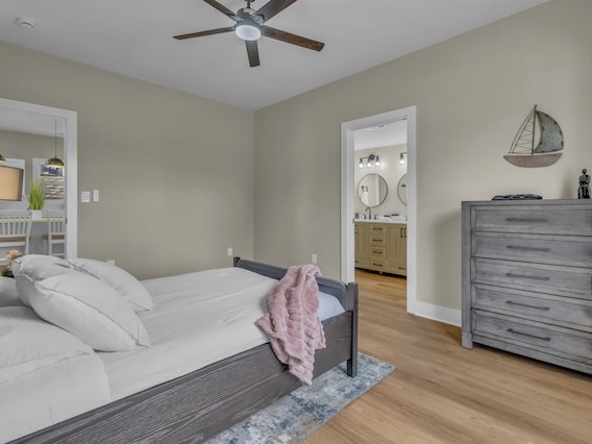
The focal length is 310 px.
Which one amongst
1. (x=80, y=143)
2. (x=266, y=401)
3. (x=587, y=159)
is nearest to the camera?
(x=266, y=401)

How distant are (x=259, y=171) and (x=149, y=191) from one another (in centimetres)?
166

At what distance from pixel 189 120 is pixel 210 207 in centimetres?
123

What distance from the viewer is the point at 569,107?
2270 millimetres

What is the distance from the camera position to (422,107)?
308 centimetres

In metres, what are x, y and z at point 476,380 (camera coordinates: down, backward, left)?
(1.01, -1.96, -1.15)

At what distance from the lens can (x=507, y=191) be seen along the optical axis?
255 cm

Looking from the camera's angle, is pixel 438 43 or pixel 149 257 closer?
pixel 438 43

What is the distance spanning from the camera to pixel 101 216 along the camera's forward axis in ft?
11.8

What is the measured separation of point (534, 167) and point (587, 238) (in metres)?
0.77

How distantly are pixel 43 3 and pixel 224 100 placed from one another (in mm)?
2277

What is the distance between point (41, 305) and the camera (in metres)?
1.13

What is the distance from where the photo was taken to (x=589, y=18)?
2.20 metres

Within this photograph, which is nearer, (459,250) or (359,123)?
(459,250)

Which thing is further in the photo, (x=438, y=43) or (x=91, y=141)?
(x=91, y=141)

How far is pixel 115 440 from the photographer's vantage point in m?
1.05

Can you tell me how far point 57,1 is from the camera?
2433mm

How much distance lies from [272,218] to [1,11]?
339cm

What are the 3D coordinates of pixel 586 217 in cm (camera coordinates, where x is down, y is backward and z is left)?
(-3, -188, -179)

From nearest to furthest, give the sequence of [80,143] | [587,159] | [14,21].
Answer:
1. [587,159]
2. [14,21]
3. [80,143]

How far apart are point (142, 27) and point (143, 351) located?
2806mm

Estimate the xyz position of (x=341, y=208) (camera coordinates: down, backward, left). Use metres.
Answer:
(-0.16, -3.84, -0.56)

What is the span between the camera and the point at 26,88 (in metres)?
3.12
